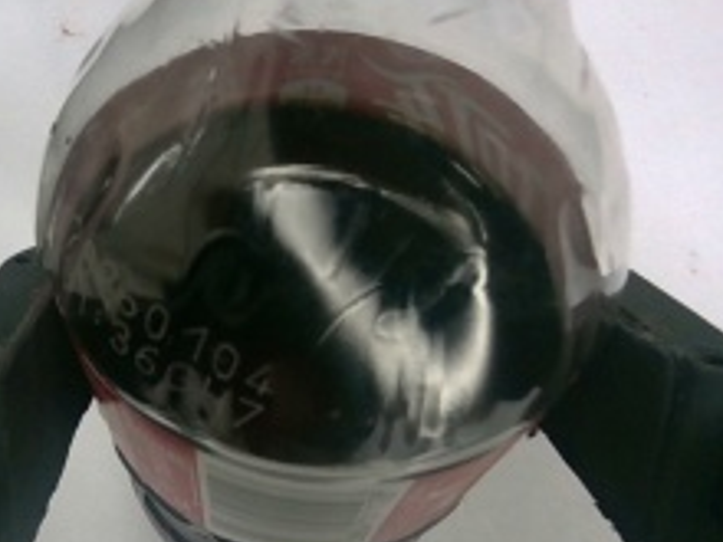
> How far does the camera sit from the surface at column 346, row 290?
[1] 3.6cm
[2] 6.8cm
2
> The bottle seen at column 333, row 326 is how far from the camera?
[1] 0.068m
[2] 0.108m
1
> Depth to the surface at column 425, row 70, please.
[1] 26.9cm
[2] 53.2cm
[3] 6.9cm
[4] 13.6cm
3
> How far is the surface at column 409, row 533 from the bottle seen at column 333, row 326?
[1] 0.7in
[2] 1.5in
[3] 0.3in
2
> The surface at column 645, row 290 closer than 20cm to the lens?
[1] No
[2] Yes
2
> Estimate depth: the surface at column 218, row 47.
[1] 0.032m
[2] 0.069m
2
